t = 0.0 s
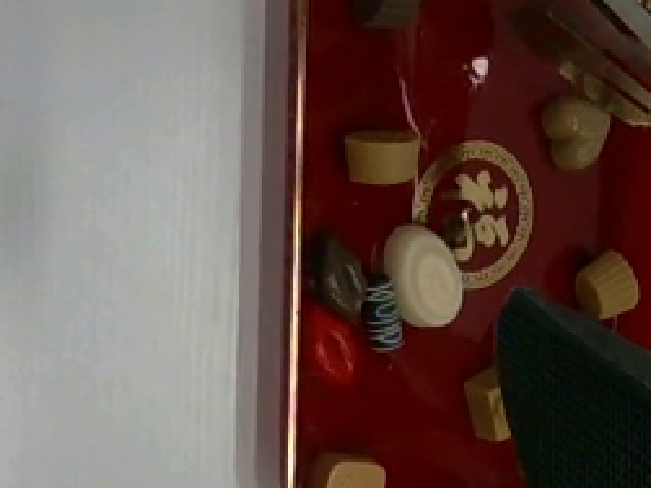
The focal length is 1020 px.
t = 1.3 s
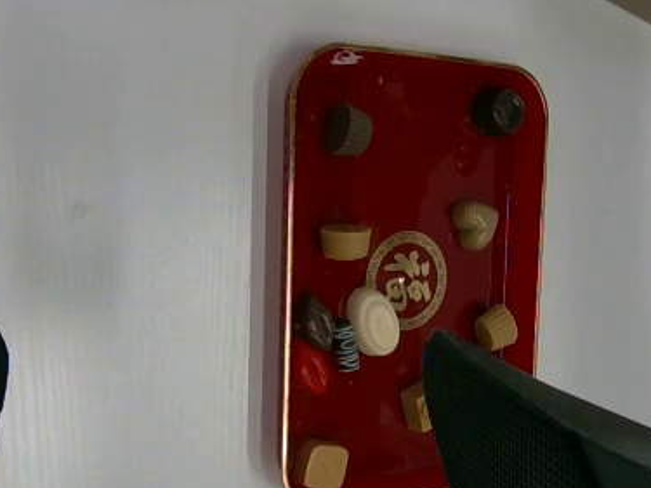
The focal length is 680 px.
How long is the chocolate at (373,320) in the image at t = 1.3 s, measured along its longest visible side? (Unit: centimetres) That's around 3.8cm.
